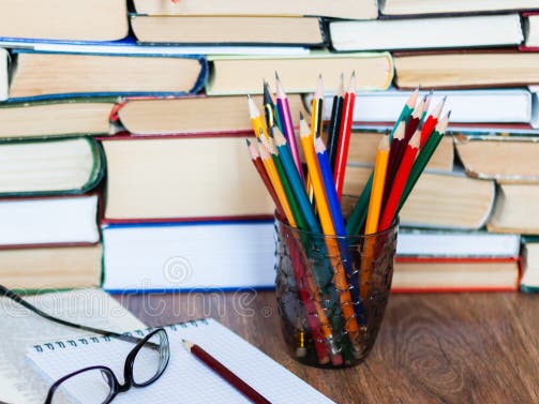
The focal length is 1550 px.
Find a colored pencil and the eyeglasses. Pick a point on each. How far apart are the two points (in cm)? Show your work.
Colored pencil: at (299, 266), depth ≈ 110.2 cm
Eyeglasses: at (78, 383), depth ≈ 107.1 cm
Offset across the image ≈ 17.6 cm
Depth offset = 110.2 − 107.1 = 3.1 cm
Total distance = √(offset across the image² + depth offset²) = √(17.6² + 3.1²) = 17.9 cm
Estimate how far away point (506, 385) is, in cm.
110.7
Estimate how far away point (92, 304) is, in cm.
120.2
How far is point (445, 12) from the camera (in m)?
1.149
